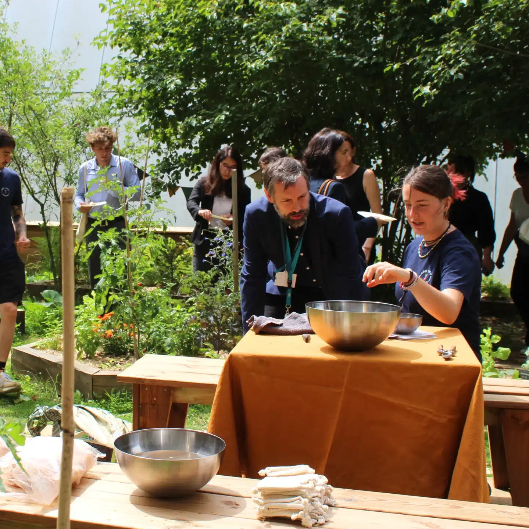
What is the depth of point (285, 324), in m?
3.096
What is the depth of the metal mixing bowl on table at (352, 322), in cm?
264.3
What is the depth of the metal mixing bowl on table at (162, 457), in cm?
206.8
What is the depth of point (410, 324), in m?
3.023
